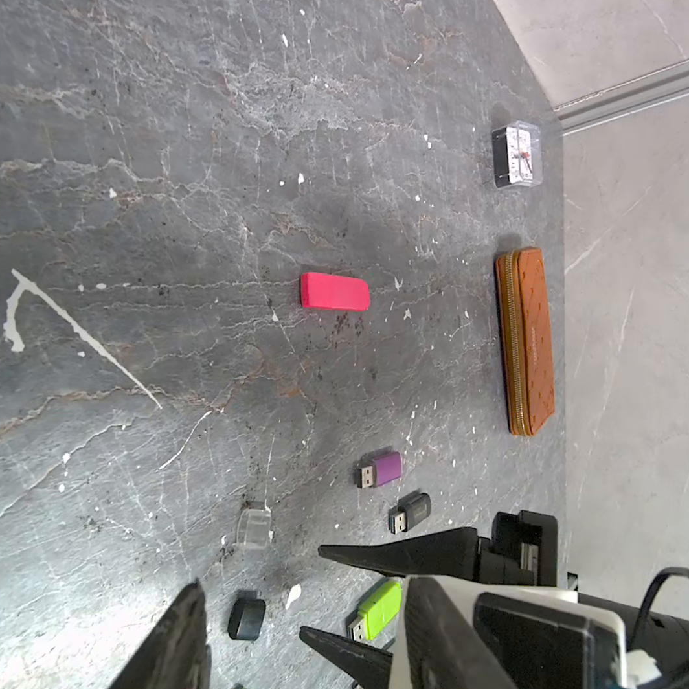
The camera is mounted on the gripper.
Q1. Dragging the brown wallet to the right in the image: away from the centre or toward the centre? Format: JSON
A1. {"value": "away from the centre"}

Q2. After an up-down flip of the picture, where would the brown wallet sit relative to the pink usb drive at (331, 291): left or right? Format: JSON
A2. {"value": "right"}

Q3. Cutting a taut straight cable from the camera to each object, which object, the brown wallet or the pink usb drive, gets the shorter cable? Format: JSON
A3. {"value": "the pink usb drive"}

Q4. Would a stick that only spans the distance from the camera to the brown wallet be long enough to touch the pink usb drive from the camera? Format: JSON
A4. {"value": "yes"}

